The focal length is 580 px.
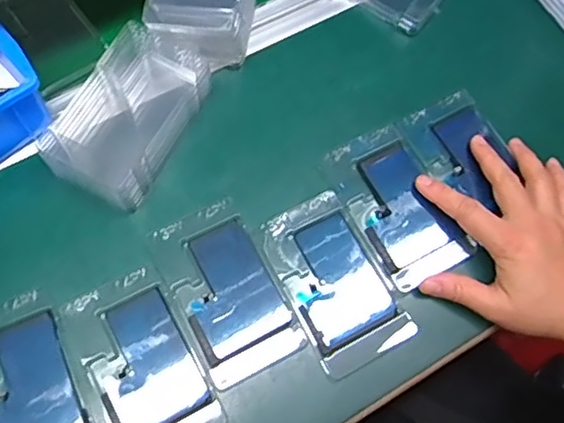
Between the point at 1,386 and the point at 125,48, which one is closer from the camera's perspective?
the point at 1,386

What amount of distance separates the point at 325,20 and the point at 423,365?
1.025 feet

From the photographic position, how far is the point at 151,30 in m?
0.46

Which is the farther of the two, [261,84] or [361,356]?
[261,84]

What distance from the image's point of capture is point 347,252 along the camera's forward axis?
0.44 meters

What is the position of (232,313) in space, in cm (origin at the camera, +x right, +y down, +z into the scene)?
(-3.6, 7.4, 41.9)

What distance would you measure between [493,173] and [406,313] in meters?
0.13

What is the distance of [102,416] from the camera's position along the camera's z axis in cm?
38.6

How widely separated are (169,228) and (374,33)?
260mm

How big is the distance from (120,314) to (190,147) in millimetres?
144

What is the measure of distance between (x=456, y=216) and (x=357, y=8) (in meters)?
0.22

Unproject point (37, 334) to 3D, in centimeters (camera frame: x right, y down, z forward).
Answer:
(-17.1, 8.6, 40.2)

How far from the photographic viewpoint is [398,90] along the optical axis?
499 mm

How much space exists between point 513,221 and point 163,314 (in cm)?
26.5

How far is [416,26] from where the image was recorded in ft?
1.68

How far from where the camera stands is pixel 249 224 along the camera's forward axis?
0.44 metres

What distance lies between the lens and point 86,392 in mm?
390

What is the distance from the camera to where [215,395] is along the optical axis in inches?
15.61

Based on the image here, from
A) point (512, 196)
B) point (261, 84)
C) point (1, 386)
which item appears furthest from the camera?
point (261, 84)

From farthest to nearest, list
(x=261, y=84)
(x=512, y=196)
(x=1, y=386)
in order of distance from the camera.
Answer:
(x=261, y=84), (x=512, y=196), (x=1, y=386)

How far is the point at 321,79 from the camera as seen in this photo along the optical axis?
19.78 inches

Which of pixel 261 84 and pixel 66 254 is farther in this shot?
pixel 261 84

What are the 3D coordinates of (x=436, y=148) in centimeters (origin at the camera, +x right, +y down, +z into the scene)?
(12.7, -5.1, 47.8)
